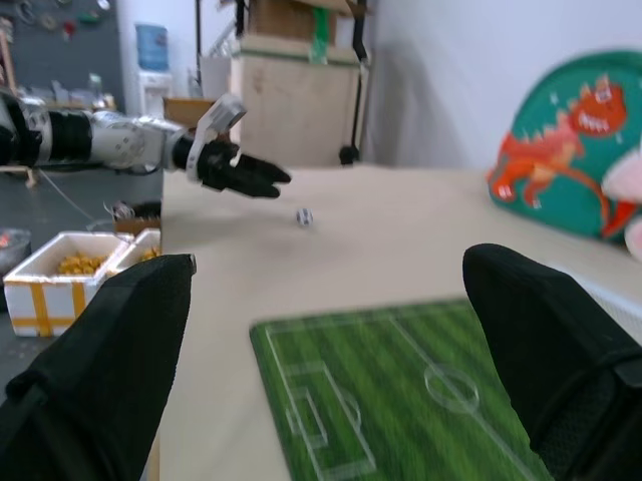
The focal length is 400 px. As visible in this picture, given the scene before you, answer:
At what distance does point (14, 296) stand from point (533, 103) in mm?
1458

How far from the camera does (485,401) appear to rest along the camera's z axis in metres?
0.246

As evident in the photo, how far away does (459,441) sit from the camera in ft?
0.706

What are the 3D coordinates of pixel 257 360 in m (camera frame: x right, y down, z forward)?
(-0.040, 0.082, 0.265)

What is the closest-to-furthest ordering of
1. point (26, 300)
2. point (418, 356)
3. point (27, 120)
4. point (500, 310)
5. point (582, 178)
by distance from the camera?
1. point (500, 310)
2. point (418, 356)
3. point (27, 120)
4. point (582, 178)
5. point (26, 300)

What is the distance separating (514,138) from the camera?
68.7 centimetres

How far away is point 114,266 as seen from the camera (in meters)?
1.323

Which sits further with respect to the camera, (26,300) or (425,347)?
(26,300)

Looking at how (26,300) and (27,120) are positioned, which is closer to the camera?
(27,120)

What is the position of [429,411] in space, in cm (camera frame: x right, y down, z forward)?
(6.8, 10.4, 23.4)

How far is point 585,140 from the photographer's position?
0.583m

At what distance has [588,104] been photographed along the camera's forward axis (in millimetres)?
595

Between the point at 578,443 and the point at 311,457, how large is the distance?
0.532ft

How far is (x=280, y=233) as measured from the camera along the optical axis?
1.566 ft

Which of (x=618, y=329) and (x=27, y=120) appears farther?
(x=27, y=120)

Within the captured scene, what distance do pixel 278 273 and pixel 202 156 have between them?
195 millimetres

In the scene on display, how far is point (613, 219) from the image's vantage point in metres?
0.542

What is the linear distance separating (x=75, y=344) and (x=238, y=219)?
453 millimetres

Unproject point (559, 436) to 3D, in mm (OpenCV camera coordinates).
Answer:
(42, 35, 68)

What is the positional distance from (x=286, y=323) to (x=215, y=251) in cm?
14.7

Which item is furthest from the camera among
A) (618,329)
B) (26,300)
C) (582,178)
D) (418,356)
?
(26,300)

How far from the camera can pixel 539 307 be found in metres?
0.071

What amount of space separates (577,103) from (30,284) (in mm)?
1443
